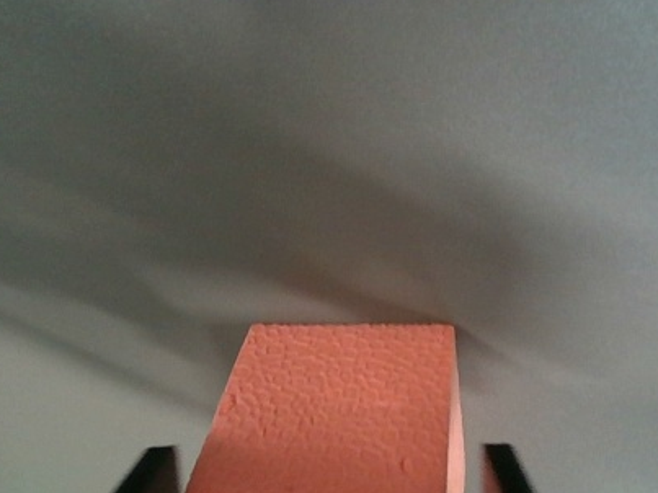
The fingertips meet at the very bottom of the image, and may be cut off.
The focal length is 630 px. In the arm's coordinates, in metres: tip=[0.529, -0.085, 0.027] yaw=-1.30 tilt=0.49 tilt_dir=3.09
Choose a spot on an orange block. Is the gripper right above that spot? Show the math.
Orange block: pixel (338, 467)
Spot straight below the gripper: (331, 470)
Error right in the picture ≈ 0.006 m
Error up in the picture ≈ 0.023 m
Picture right, in the arm's axes = (cos(yaw), sin(yaw)) = (cos(-1.30), sin(-1.30)) = (0.267, -0.964)
Picture up, in the arm's axes = (-sin(yaw), cos(yaw)) = (0.964, 0.267)
Move = error right · picture right + error up · picture up = 0.006 · (0.267, -0.964) + 0.023 · (0.964, 0.267) = (0.024, 0.000) m
Target = tip + move = (0.529, -0.085) + (0.024, 0.000) = (0.553, -0.085) m
Length of the move = √(0.024² + 0.000²) = 0.024 m
Lined up (within 0.02 m)? 0.024 ≥ 0.02, so no
